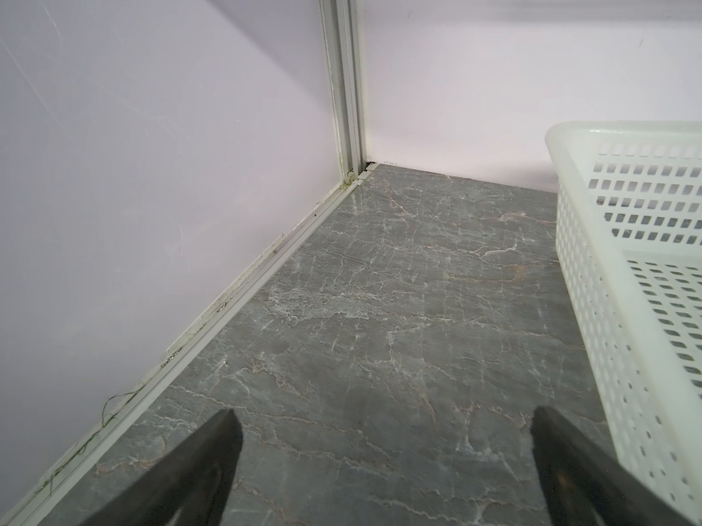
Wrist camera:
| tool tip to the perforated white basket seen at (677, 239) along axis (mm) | 185 |
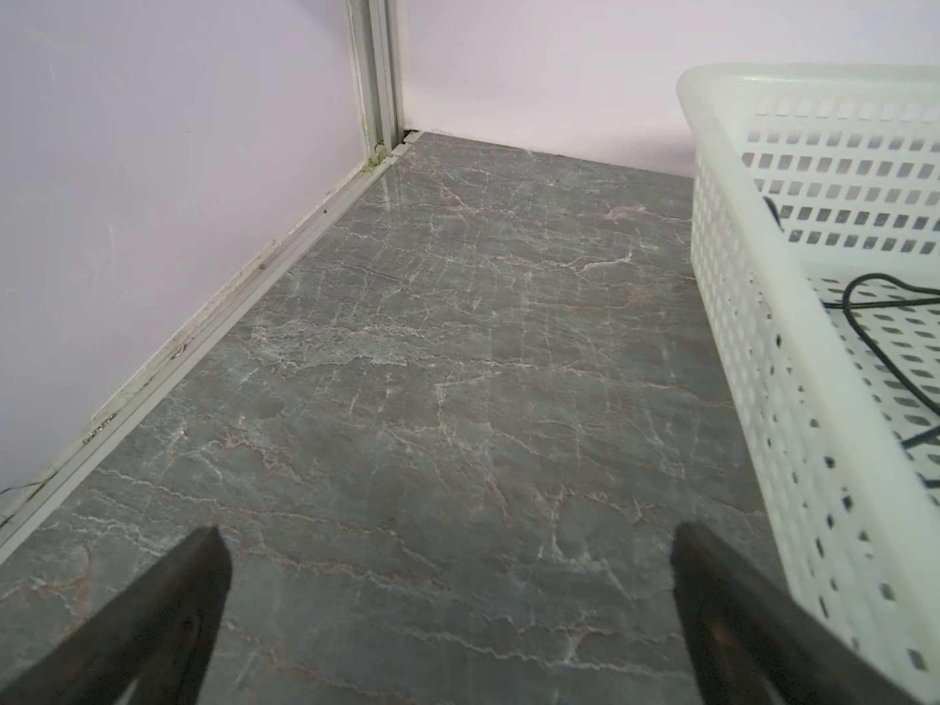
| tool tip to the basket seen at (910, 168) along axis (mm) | 195 |
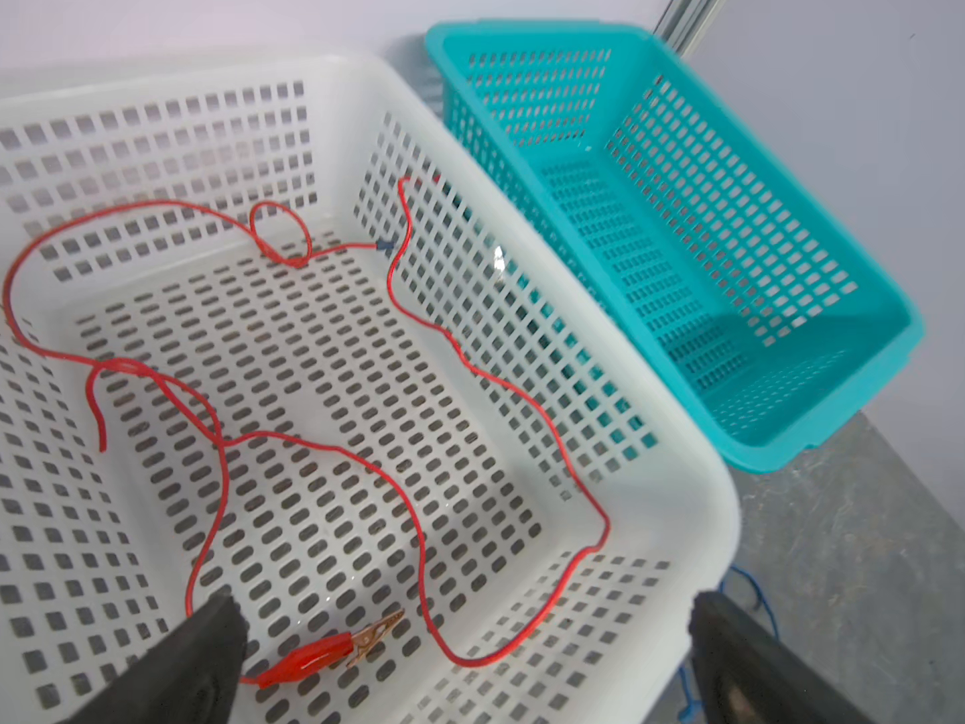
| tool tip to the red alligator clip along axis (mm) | 72 |
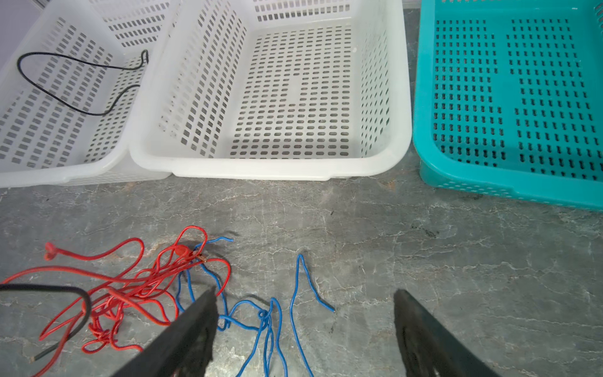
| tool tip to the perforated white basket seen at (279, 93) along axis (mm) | 290 |
